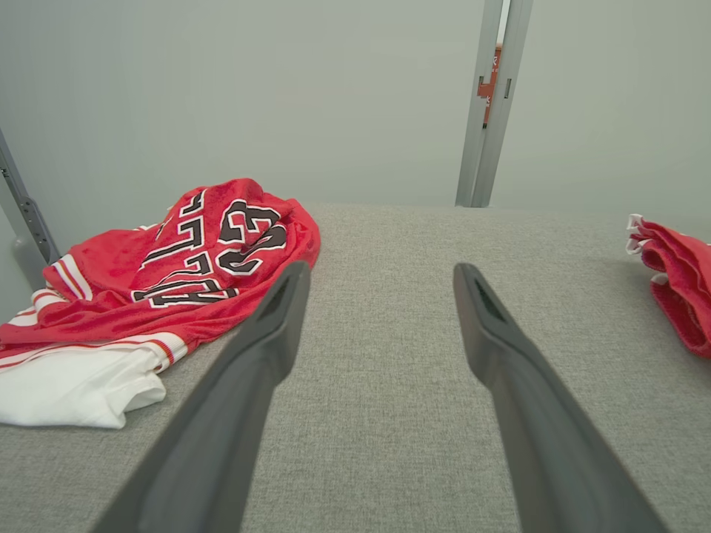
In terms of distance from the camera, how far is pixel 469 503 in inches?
7.03

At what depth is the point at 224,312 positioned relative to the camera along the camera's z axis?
0.270 m

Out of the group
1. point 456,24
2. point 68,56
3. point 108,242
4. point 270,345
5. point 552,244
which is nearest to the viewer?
point 270,345

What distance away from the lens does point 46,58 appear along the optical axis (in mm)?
659

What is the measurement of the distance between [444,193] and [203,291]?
0.606 metres

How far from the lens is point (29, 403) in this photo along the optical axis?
0.214 m

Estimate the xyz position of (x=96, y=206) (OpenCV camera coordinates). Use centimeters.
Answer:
(-59.1, -13.7, 82.6)

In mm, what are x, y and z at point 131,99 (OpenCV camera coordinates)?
(-437, -327, 696)

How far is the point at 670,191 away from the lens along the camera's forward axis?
0.732 metres

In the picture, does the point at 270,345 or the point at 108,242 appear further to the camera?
the point at 108,242

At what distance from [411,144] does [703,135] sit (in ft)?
1.938

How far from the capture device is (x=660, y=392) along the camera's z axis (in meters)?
0.220

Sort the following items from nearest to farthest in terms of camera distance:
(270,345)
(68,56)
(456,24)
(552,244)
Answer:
1. (270,345)
2. (552,244)
3. (456,24)
4. (68,56)

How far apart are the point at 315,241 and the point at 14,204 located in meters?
0.631

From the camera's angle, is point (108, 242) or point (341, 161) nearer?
point (108, 242)

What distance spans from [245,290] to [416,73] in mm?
556

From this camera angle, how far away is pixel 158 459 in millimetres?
57

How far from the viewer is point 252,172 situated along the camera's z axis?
764 millimetres

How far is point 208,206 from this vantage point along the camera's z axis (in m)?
0.316

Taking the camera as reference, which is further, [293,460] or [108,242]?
[108,242]

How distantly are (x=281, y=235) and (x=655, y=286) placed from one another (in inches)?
12.97

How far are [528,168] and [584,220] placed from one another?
34.2cm

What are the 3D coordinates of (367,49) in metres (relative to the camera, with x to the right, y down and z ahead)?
(0.022, -0.391, 0.629)
